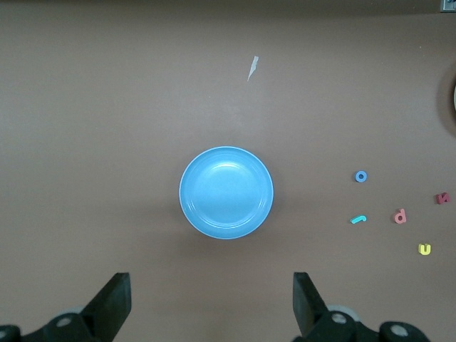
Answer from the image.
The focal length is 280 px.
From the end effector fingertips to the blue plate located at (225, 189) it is 17.1 inches.
